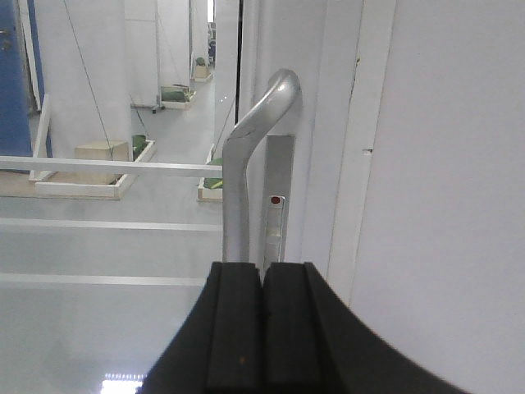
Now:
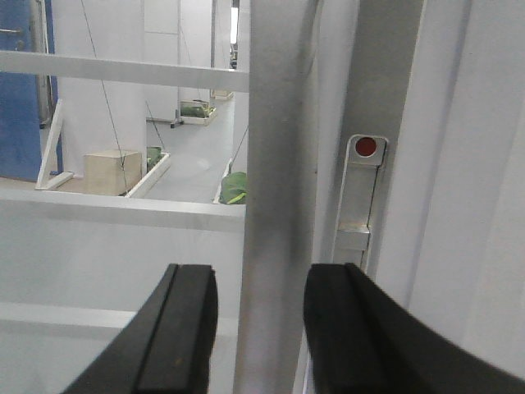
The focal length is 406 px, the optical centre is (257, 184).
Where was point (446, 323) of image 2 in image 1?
hidden
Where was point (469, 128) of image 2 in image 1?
[319, 187]
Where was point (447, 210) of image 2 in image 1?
[313, 225]
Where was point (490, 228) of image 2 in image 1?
[335, 232]
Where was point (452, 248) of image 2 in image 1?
[317, 243]
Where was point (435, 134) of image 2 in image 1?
[303, 189]
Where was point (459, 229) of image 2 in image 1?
[320, 233]
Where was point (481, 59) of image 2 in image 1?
[320, 157]
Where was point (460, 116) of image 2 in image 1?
[314, 181]
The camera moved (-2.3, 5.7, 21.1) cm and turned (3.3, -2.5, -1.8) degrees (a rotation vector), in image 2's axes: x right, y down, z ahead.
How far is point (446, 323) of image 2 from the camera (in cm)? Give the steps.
In image 1: hidden, so can't triangulate
Estimated depth ≈ 23.4 cm
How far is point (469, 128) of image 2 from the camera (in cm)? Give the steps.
In image 1: (319, 187)
Lens distortion: small
With the camera's turn undone = (319, 187) rotated by (-3.3, 2.5, 1.8) degrees = (337, 213)
Parallax in x = 337 - 469 = -132 px
Pixels from centre = 337 - 257 = 80 px
Depth = (focal length × move right - pixels from centre × move ahead) / parallax = (406 × (-2.3) - 80 × 21.1) / (-132) = (-933.8 - 1688) / (-132) = -2621.8 / (-132) = 19.9 cm
